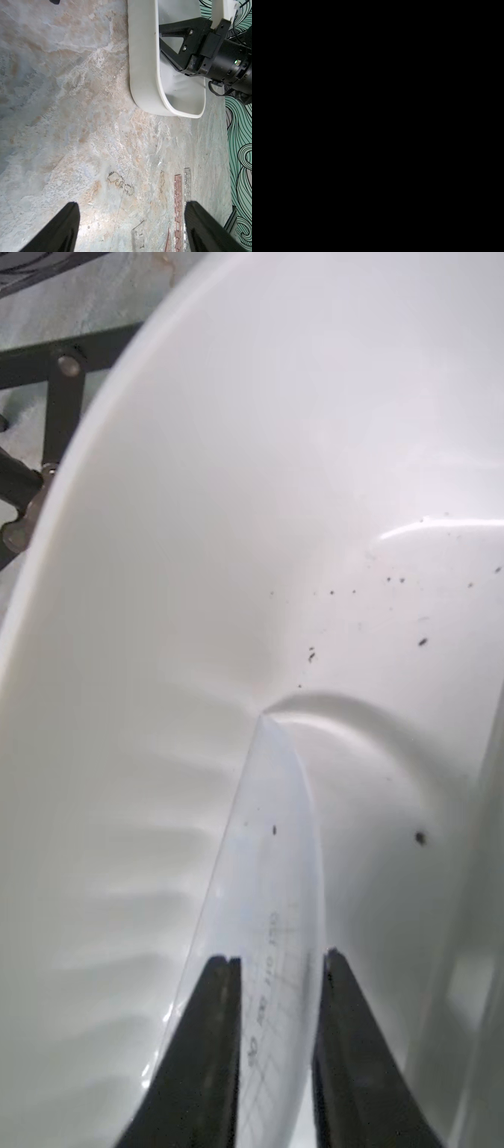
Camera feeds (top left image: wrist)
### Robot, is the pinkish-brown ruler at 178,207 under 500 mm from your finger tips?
yes

